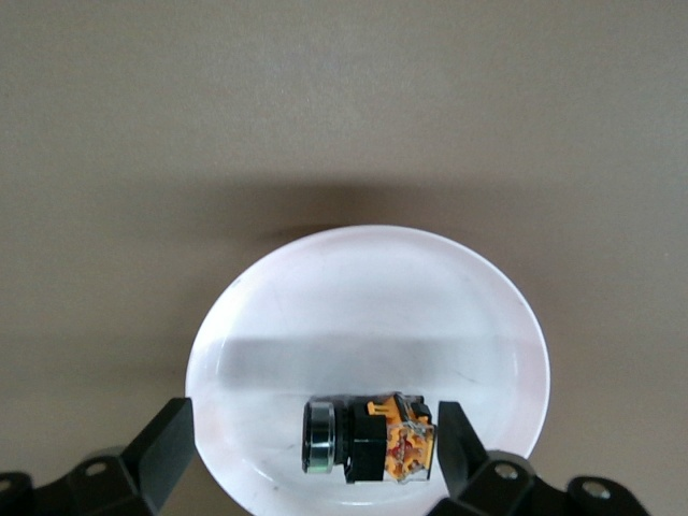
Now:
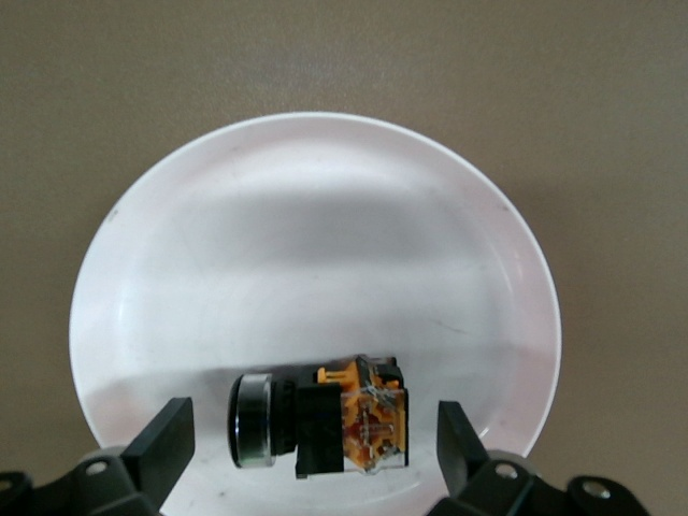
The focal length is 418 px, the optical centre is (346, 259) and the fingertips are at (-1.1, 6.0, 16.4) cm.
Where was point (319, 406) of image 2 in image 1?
[371, 432]
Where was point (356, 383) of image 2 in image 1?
[397, 417]
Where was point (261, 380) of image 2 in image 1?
[326, 407]
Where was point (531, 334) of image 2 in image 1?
[527, 386]
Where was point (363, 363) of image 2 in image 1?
[400, 400]
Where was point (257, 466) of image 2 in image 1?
[320, 472]
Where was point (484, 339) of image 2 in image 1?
[490, 386]
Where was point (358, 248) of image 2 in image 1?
[403, 315]
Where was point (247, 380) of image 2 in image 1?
[315, 406]
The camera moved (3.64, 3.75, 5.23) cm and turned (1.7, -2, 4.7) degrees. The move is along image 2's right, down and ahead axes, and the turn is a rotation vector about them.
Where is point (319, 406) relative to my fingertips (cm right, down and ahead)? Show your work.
In image 1: (371, 432)
Lens distortion: small
Without the rotation = (371, 432) rotated by (-1.7, 2, -4.7) degrees = (401, 444)
Parallax in x = 401 - 319 = 82 px
Pixels from centre = 401 - 346 = 55 px
Depth = (focal length * move right - pixels from centre * move ahead) / parallax = (418 * 3.64 - 55 * 5.23) / 82 = (1521.52 - 287.65) / 82 = 1233.87 / 82 = 15.0 cm
Right of the camera = (x - centre x) * depth / focal length = (319 - 346) * 15.0 / 418 = -1.0 cm
Down from the camera = (y - centre y) * depth / focal length = (406 - 259) * 15.0 / 418 = 5.3 cm
Offset = (right, down, depth) - fingertips = (-1.0, 5.3, 15.0) - (-1.1, 6.0, 16.4) = (0.1, -0.7, -1.4) cm
Between the fingers? yes
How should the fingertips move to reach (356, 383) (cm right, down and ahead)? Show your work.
In image 1: (397, 417)
Lens distortion: small
Without the rotation = (397, 417) rotated by (-1.7, 2, -4.7) degrees = (426, 427)
Parallax in x = 426 - 356 = 70 px
Pixels from centre = 426 - 346 = 80 px
Depth = (focal length * move right - pixels from centre * move ahead) / parallax = (418 * 3.64 - 80 * 5.23) / 70 = (1521.52 - 418.4) / 70 = 1103.12 / 70 = 15.8 cm
Right of the camera = (x - centre x) * depth / focal length = (356 - 346) * 15.8 / 418 = 0.4 cm
Down from the camera = (y - centre y) * depth / focal length = (383 - 259) * 15.8 / 418 = 4.7 cm
Offset = (right, down, depth) - fingertips = (0.4, 4.7, 15.8) - (-1.1, 6.0, 16.4) = (1.5, -1.3, -0.6) cm
Between the fingers? maybe
